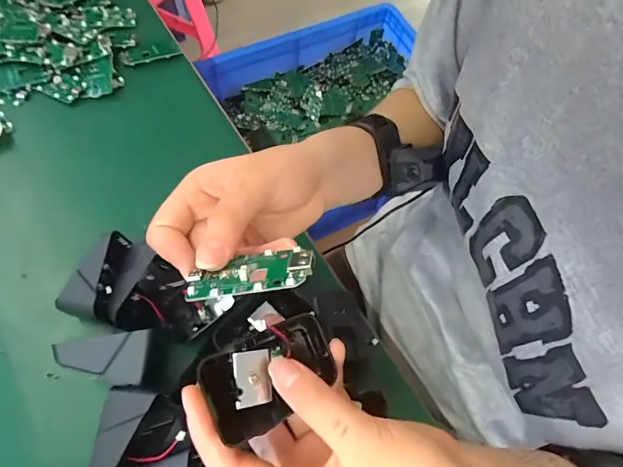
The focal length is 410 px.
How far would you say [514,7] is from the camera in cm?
22.7

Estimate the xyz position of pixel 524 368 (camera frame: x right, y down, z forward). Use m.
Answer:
(0.133, 0.085, 0.255)

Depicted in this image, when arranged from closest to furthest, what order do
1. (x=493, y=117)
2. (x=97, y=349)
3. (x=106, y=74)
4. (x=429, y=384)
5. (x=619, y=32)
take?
(x=619, y=32), (x=493, y=117), (x=97, y=349), (x=429, y=384), (x=106, y=74)

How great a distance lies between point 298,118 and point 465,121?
594 millimetres

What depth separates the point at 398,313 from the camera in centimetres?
40.2

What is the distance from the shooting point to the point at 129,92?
43.3 cm

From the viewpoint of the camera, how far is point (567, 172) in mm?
211

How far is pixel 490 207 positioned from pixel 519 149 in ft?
0.141

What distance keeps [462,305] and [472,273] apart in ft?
0.112

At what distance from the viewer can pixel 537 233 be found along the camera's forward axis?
238 mm

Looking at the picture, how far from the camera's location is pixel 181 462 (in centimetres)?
24.9

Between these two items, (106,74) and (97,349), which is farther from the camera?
(106,74)

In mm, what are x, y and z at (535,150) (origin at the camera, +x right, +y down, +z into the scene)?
(124, -46, 226)

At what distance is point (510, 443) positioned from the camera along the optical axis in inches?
12.95

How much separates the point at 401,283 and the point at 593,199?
0.231 m

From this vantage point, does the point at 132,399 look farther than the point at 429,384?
No

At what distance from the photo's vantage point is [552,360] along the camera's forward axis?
230mm

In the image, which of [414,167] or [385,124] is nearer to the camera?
[414,167]

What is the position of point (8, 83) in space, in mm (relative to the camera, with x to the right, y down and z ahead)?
(-302, -149, 406)

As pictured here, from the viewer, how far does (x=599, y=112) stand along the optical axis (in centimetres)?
18.6

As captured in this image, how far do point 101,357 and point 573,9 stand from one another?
1.108ft

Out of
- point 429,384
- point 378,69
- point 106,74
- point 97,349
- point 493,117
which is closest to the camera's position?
point 493,117

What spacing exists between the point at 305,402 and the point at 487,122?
0.640 feet
